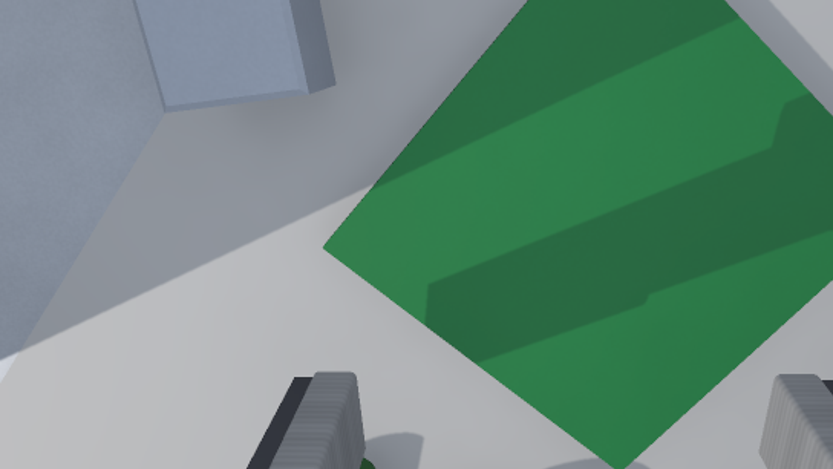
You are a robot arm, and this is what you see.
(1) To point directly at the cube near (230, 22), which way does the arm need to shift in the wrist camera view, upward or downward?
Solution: up
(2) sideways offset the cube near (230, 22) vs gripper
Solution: left 56 mm
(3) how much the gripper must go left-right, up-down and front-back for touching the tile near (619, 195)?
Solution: right 12 mm, then up 37 mm, then forward 25 mm
